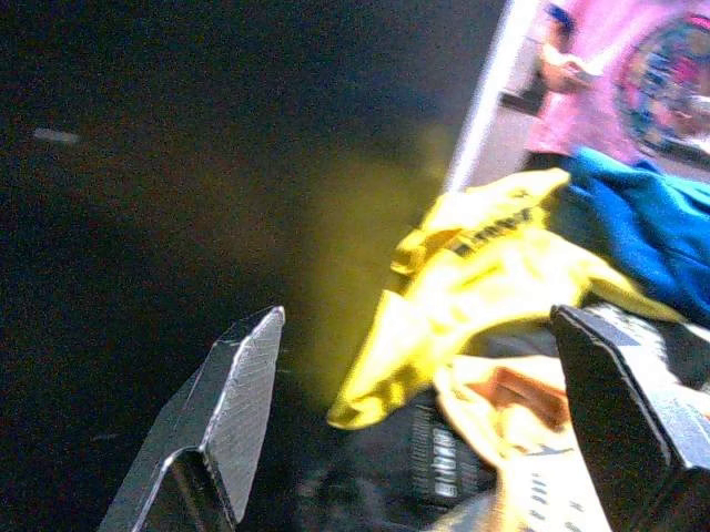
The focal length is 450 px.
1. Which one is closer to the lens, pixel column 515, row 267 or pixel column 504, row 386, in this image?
Pixel column 504, row 386
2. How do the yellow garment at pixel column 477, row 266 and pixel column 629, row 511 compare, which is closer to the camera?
Pixel column 629, row 511
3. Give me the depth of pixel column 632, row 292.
29.4 centimetres
